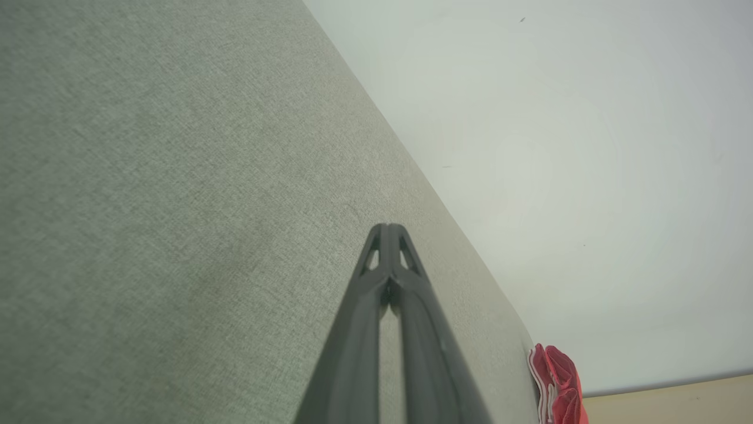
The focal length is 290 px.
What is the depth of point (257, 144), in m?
0.185
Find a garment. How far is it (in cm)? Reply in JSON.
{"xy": [556, 383], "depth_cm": 48.6}
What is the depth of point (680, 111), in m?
0.498
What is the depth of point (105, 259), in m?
0.108
